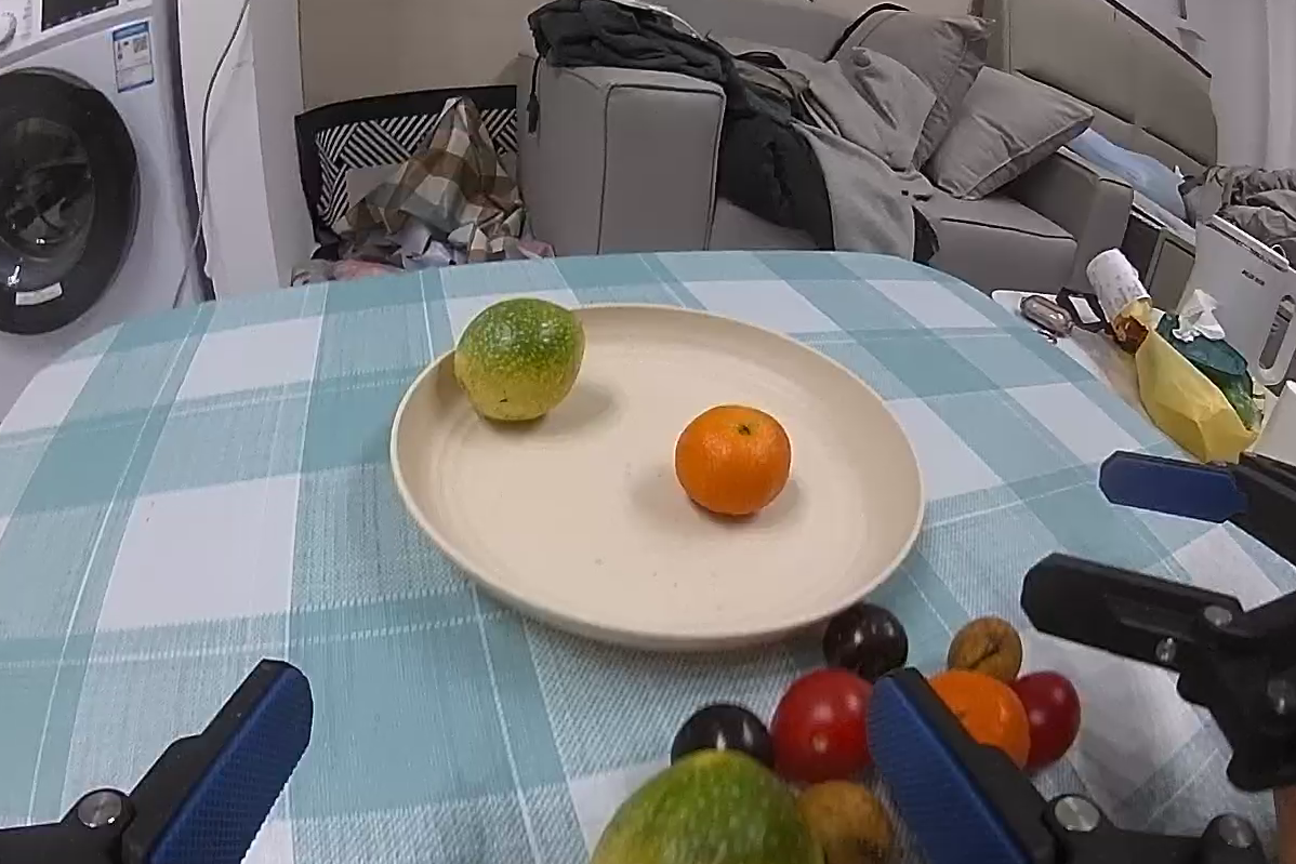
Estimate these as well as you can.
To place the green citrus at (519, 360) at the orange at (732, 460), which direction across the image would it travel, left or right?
right
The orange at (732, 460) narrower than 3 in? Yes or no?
yes
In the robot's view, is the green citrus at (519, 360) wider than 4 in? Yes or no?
no
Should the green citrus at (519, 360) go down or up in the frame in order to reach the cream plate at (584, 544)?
down
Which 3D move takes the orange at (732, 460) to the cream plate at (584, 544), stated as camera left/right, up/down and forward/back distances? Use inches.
2.0 in left; 1.1 in down; 0.2 in forward
